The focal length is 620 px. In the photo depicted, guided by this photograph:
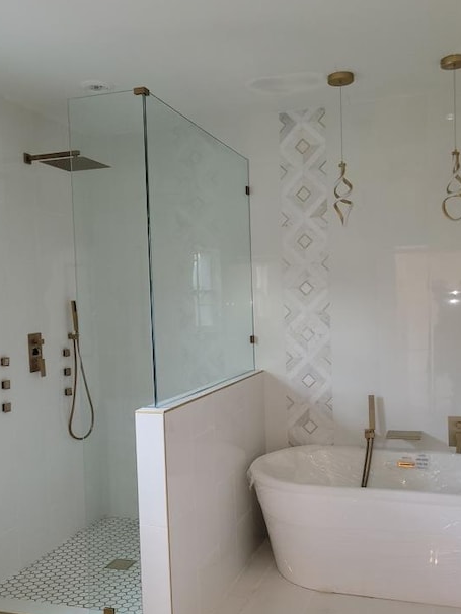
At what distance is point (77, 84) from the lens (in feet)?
10.7

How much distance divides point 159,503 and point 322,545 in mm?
986

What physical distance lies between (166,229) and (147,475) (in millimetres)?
1098

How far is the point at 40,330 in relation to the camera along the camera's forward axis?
3.62m

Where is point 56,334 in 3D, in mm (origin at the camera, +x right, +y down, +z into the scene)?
(-1021, 165, 3632)

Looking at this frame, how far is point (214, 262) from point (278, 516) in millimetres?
1389

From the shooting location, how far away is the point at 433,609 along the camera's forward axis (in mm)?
2870

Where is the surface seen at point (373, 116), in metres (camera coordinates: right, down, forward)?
(0.85, -1.13, 3.66)

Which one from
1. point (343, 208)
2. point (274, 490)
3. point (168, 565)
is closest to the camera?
point (168, 565)

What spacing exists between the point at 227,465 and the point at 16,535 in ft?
4.08

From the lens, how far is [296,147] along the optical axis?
12.5ft

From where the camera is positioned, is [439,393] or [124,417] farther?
[439,393]

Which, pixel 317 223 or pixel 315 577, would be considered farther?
pixel 317 223

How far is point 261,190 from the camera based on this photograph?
3.91 metres

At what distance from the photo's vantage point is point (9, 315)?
343 cm

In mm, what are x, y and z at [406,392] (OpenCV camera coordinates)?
(1045, 508, 3608)

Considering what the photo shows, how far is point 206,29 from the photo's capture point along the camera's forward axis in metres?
2.63

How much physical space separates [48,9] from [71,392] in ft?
6.46

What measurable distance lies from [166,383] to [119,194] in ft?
2.87

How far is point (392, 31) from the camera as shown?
8.88ft

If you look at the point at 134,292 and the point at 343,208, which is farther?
the point at 343,208

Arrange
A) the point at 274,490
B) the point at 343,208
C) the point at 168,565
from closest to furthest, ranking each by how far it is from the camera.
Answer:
the point at 168,565 → the point at 274,490 → the point at 343,208

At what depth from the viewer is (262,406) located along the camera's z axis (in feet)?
12.7
